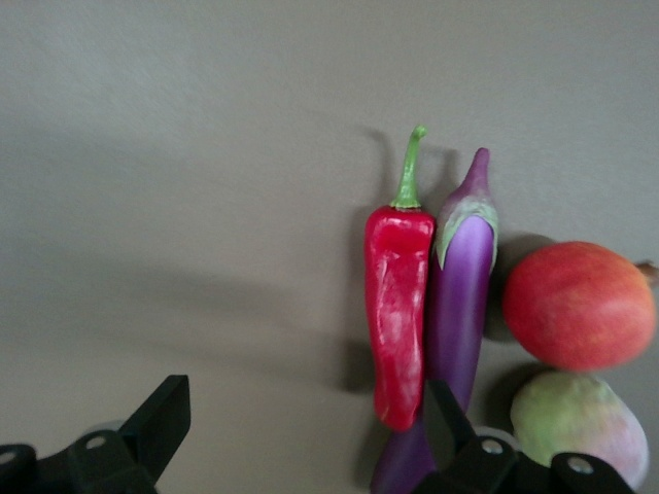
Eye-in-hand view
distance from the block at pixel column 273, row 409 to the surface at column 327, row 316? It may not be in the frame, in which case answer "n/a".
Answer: n/a
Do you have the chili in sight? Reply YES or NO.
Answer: YES
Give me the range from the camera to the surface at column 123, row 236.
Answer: 10.0 in
